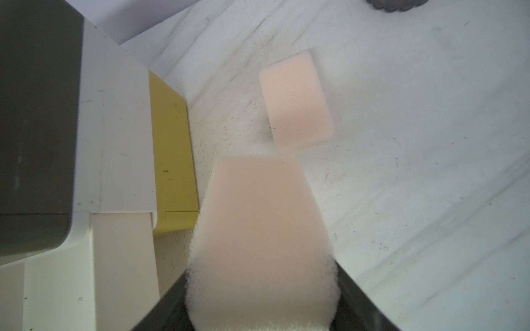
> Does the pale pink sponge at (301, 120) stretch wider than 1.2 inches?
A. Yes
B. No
A. Yes
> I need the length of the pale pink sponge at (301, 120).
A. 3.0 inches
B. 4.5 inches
B. 4.5 inches
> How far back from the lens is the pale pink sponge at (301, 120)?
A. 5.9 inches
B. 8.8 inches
B. 8.8 inches
